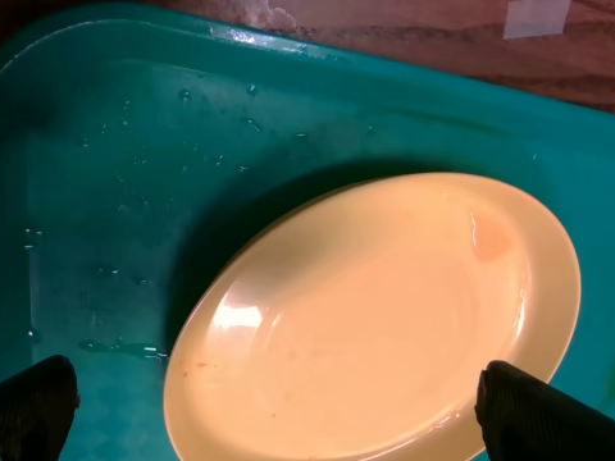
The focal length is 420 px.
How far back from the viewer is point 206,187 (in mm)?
146

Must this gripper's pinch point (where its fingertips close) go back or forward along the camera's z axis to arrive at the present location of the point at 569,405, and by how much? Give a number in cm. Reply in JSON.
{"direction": "back", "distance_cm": 2.1}

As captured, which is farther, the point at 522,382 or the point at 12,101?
the point at 12,101

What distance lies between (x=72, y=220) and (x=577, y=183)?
0.210m

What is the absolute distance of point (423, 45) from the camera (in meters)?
0.147

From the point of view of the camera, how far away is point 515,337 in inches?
8.34

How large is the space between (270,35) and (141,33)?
0.039 meters

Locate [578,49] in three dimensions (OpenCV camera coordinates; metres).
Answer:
(0.103, -0.069, 0.166)

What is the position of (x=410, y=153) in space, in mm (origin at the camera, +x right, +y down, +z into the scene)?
(39, -30, 163)

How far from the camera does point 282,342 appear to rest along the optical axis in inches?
7.17

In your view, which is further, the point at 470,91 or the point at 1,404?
the point at 470,91

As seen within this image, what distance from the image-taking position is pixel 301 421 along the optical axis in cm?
20.6

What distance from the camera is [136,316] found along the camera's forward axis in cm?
16.0

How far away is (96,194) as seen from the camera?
0.446 feet

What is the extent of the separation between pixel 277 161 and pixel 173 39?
5.2 centimetres

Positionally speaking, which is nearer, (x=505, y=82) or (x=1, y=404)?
(x=1, y=404)

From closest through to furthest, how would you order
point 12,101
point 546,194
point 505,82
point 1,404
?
point 1,404 → point 12,101 → point 505,82 → point 546,194

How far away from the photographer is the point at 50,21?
0.111 m

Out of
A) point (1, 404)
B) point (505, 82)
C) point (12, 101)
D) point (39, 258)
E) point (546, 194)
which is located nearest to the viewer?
point (1, 404)

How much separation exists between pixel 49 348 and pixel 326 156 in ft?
0.427

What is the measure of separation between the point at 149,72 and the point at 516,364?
21.5 centimetres

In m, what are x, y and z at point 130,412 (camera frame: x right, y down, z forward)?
(-0.080, 0.082, 0.180)

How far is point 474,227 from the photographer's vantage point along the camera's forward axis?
0.175 meters

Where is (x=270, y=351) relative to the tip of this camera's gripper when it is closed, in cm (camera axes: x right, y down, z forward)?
(-0.9, 1.9, 8.8)

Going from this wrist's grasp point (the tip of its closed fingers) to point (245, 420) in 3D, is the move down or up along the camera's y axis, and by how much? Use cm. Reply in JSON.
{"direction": "down", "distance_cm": 5.6}

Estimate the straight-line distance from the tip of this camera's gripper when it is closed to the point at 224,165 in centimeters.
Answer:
7.8

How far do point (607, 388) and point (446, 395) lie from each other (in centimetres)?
13.1
